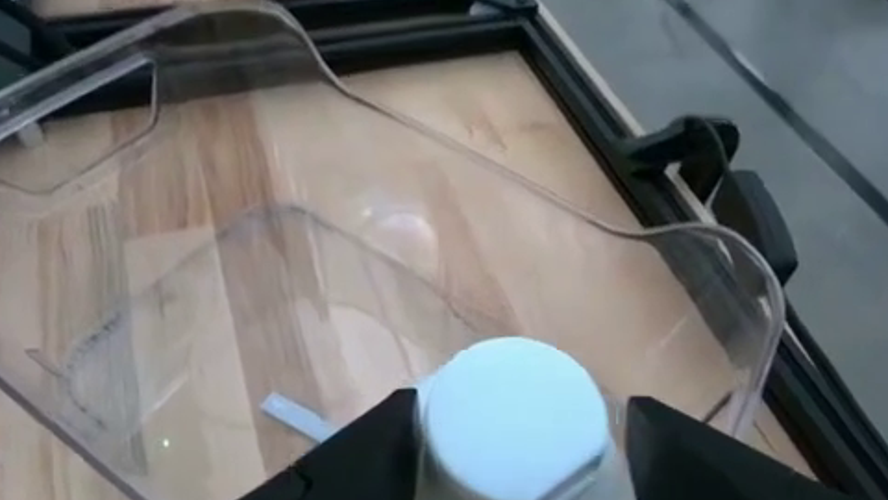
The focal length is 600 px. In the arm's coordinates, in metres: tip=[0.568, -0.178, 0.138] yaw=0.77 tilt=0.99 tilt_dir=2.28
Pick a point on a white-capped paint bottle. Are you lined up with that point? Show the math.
White-capped paint bottle: at (515, 443)
Where the gripper would land, going straight down: (526, 418)
Gap right in the image ≈ -0.006 m
Gap up in the image ≈ -0.014 m
Image right, in the arm's axes = (cos(yaw), sin(yaw)) = (cos(0.77), sin(0.77)) = (0.718, 0.696)
Image up, in the arm's axes = (-sin(yaw), cos(yaw)) = (-0.696, 0.718)
Move = gap right × image right + gap up × image up = -0.006 × (0.718, 0.696) + (-0.014) × (-0.696, 0.718) = (0.005, -0.014) m
Target = tip + move = (0.568, -0.178) + (0.005, -0.014) = (0.573, -0.192) m
Distance to move = √(0.005² + (-0.014)²) = 0.015 m
Lined up (within 0.02 m)? 0.015 < 0.02, so yes
